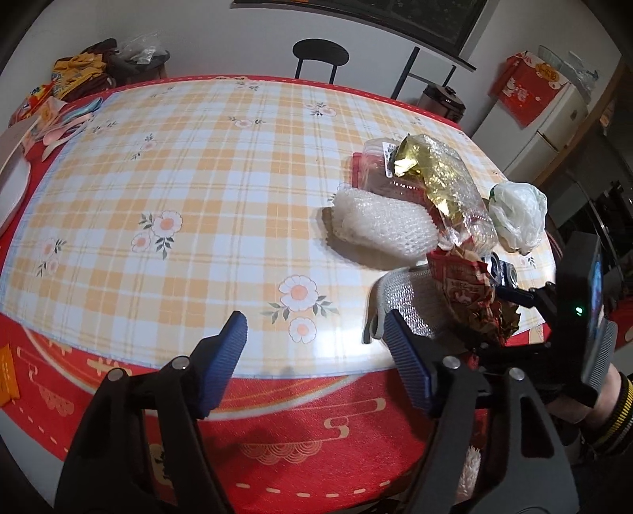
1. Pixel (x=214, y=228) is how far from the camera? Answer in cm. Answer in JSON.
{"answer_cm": 25.8}
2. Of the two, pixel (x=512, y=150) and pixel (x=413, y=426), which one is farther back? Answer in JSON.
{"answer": "pixel (x=512, y=150)"}
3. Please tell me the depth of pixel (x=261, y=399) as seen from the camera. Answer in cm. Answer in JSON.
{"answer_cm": 18.6}
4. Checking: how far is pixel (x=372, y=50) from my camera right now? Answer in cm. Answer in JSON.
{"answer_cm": 101.1}
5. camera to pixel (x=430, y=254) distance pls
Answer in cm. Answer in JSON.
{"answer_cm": 23.9}
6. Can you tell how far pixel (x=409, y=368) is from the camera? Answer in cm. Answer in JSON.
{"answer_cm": 8.2}
